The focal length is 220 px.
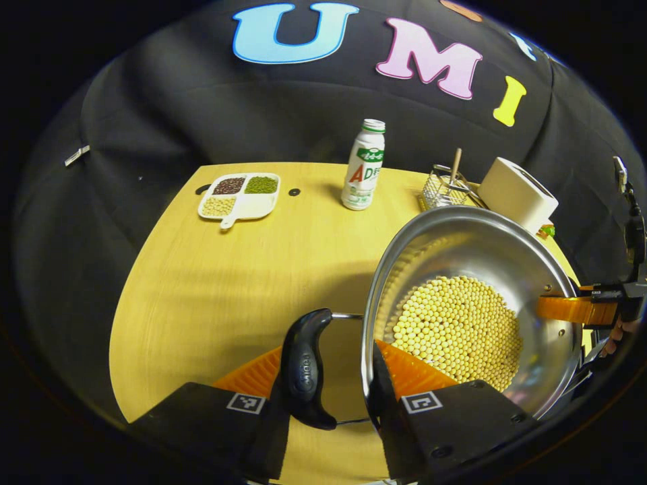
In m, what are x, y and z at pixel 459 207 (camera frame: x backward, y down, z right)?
(-0.185, -0.041, 0.137)

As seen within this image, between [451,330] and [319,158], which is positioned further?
[319,158]

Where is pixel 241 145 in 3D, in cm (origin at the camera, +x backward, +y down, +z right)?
(-52.9, -31.4, -23.5)

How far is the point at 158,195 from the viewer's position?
0.580 metres

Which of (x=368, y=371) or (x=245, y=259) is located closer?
(x=368, y=371)

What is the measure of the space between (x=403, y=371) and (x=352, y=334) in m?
0.176

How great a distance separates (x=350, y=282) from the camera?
1.029 ft

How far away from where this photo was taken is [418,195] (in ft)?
1.660

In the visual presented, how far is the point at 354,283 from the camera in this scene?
1.024ft

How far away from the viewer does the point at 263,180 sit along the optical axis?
1.514ft

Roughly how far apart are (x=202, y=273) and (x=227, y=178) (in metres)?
0.283

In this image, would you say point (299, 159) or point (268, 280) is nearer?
point (268, 280)

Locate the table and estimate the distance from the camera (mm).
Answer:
(224, 283), 296 mm

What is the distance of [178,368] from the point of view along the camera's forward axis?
0.624ft

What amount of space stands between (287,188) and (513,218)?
22.92 inches

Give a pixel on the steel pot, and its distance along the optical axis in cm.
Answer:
[473, 296], 20.7 cm

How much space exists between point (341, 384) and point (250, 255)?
10.03 inches

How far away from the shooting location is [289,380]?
0.083 metres

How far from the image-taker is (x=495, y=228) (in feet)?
0.622
